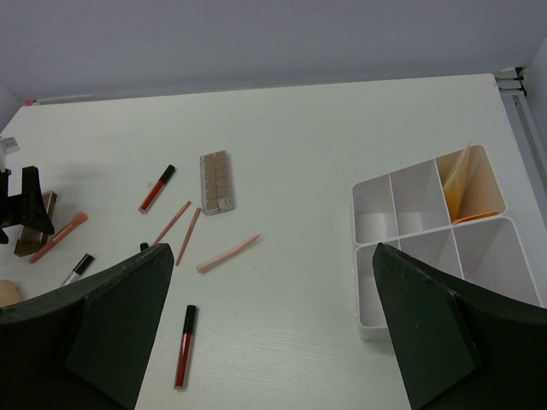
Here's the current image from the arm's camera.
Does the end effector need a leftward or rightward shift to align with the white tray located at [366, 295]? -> right
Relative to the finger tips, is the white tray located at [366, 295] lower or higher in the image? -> lower
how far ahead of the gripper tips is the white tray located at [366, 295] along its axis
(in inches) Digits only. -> 4
